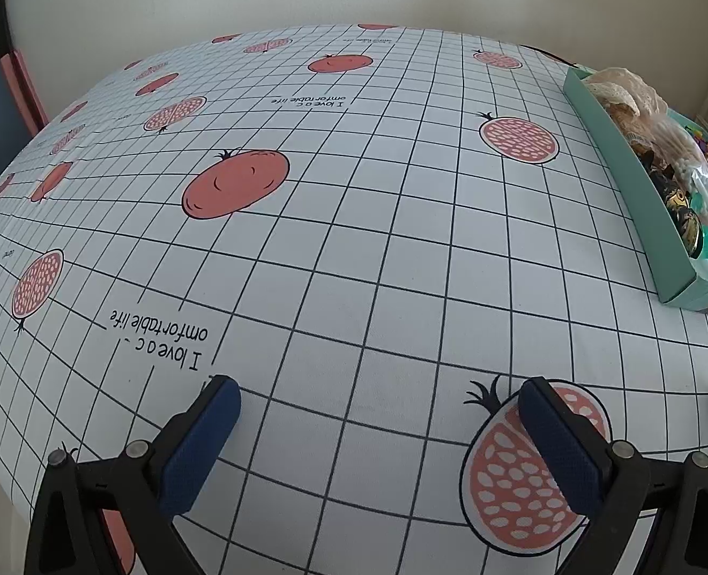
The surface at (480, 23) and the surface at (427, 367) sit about 0.596 m from each other.
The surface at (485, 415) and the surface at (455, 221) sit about 0.096 m from each other.
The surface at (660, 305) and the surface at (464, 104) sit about 0.211 m from each other.
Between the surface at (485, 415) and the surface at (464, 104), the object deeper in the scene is the surface at (464, 104).
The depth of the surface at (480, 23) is 0.403 m.
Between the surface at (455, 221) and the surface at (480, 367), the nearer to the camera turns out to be the surface at (480, 367).
